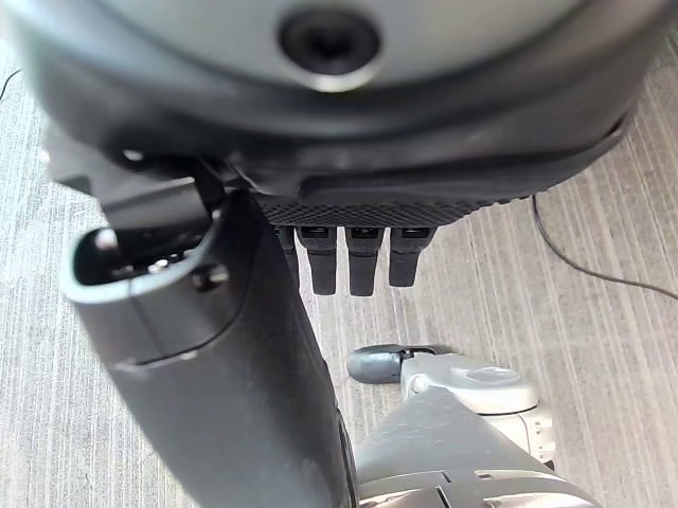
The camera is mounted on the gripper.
What's the range from the camera to pixel x=566, y=440?
[1] 0.525 meters [2] 0.348 meters
1
Please tell me the depth of pixel x=100, y=394 as seen from the camera.
[1] 0.356 meters [2] 0.641 meters
2
Estimate how far from the lens pixel x=485, y=108 is.
[1] 0.074 meters [2] 0.046 meters
2
